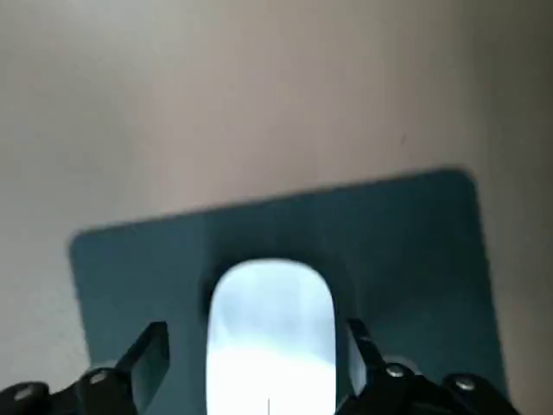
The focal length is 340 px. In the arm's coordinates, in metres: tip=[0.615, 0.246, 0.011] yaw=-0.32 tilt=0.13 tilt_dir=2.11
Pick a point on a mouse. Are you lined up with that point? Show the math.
Mouse: at (270, 328)
Spot straight below the gripper: (259, 326)
Gap right in the picture ≈ 0.006 m
Gap up in the picture ≈ 0.004 m
Picture right, in the arm's axes = (cos(yaw), sin(yaw)) = (cos(-0.32), sin(-0.32)) = (0.949, -0.315)
Picture up, in the arm's axes = (-sin(yaw), cos(yaw)) = (0.315, 0.949)
Move = gap right × picture right + gap up × picture up = 0.006 × (0.949, -0.315) + 0.004 × (0.315, 0.949) = (0.007, 0.002) m
Target = tip + move = (0.615, 0.246) + (0.007, 0.002) = (0.622, 0.248) m
Length of the move = √(0.007² + 0.002²) = 0.007 m
Lined up (within 0.02 m)? 0.007 < 0.02, so yes
